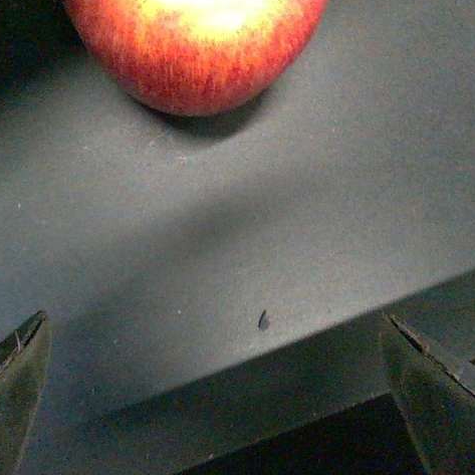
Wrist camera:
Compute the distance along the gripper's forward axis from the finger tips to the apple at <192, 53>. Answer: Approx. 3.0 centimeters.
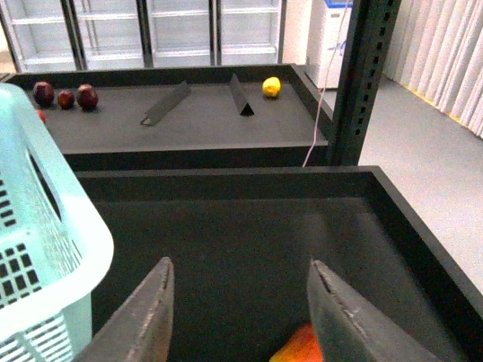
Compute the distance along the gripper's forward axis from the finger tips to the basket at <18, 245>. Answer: Approx. 27.1 centimeters.
